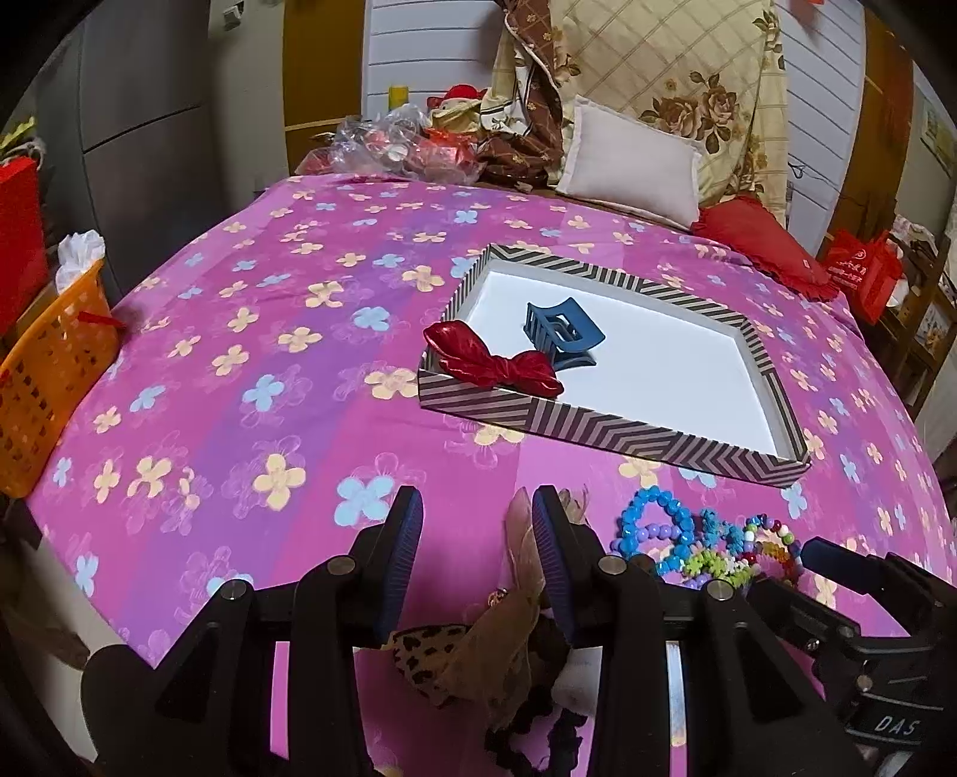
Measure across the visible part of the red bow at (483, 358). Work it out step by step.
Physical size ≈ 10.6 cm
Edge pixels: (425, 336), (563, 390)
Size in pixels = √((563 − 425)² + (390 − 336)²) = 148 px
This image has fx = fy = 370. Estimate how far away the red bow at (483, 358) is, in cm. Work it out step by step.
Distance = focal length × physical size ÷ size in pixels = 370 × 10.6 ÷ 148 = 26.5 cm
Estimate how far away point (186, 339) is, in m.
0.305
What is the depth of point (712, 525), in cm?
19.1
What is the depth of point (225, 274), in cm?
40.2
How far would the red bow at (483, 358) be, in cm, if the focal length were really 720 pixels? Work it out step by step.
Distance = focal length × physical size ÷ size in pixels = 720 × 10.6 ÷ 148 = 51.6 cm
